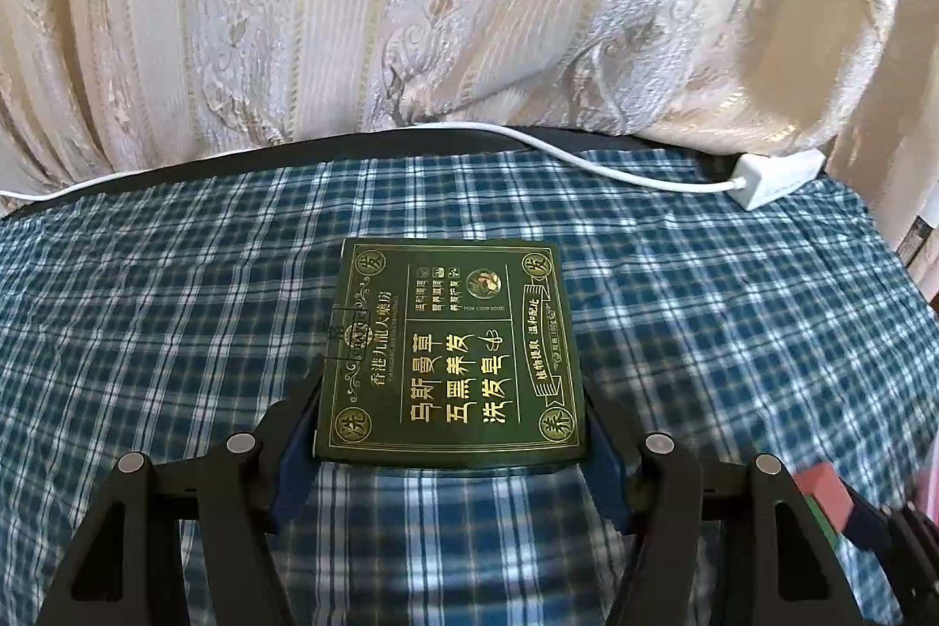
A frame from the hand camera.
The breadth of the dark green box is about 64 mm.
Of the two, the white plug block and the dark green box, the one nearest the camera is the dark green box.
